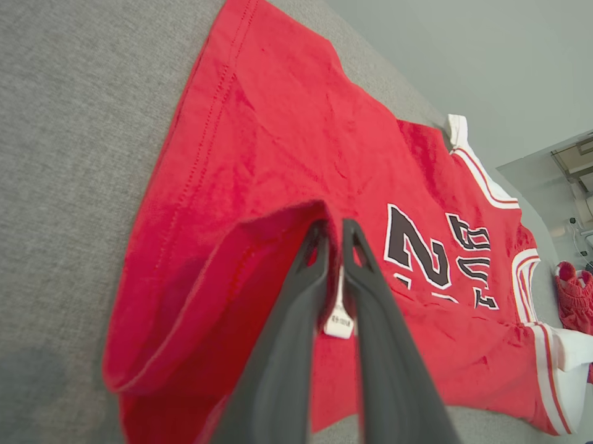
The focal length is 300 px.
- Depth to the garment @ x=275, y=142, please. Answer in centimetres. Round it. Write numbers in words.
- Sixteen centimetres
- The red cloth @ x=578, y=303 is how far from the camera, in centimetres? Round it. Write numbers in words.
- Thirty-eight centimetres
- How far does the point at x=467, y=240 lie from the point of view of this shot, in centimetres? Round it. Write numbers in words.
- Twenty-five centimetres
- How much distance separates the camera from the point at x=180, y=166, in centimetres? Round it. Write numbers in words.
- Thirteen centimetres
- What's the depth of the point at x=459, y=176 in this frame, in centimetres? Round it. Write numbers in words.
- Twenty-six centimetres
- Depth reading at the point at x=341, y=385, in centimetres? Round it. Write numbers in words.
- Fifteen centimetres
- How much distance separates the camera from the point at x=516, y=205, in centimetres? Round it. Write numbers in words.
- Thirty-five centimetres
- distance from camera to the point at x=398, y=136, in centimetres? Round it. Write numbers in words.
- Twenty-four centimetres
